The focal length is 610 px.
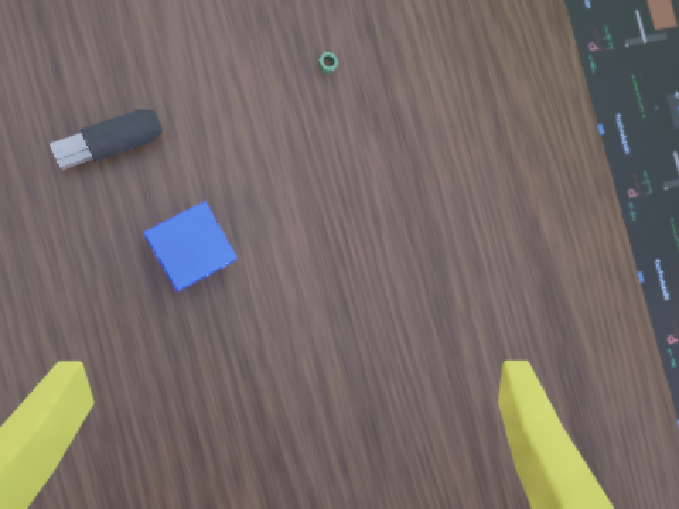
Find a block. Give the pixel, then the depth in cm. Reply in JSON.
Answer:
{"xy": [190, 246], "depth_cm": 28.0}

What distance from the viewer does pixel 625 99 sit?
3.893 ft

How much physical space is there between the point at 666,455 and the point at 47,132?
0.396 metres

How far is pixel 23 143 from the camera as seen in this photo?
293 millimetres

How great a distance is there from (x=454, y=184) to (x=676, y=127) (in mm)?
1082

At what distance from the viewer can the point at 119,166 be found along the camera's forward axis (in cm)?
30.4

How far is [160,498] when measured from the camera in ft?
0.972

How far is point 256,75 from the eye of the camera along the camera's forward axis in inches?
12.81

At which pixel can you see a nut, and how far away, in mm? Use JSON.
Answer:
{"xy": [333, 61], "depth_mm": 334}

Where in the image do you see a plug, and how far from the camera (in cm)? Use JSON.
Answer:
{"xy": [108, 139], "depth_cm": 29.0}

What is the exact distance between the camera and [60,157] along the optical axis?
28.5cm

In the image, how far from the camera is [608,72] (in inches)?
46.49

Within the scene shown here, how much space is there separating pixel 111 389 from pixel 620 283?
29.7 cm

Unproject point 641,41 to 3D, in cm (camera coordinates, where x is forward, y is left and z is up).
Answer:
(120.8, -60.6, 42.7)

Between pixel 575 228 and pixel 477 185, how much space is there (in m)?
0.070

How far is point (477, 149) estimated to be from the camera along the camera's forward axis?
1.170ft

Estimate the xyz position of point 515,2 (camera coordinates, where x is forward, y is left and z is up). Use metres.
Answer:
(0.372, -0.108, 0.155)
